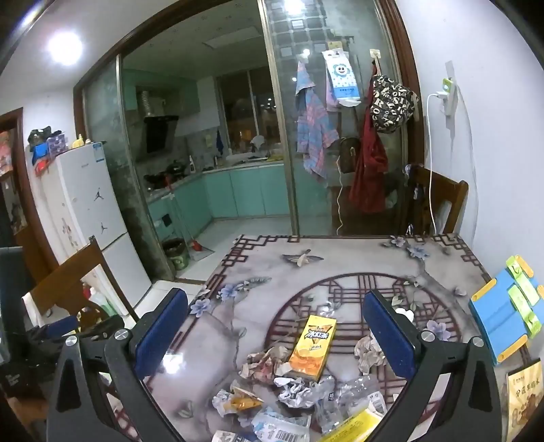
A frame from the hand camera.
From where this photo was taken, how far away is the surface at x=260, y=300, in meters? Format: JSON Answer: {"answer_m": 0.517}
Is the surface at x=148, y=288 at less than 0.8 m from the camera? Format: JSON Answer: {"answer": false}
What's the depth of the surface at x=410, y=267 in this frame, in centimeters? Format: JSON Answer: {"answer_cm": 53.6}
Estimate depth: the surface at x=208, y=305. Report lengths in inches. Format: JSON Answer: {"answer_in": 20.0}
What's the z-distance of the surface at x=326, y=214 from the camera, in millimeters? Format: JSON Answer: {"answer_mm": 1241}
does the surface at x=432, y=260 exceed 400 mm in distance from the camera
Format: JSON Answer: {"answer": true}
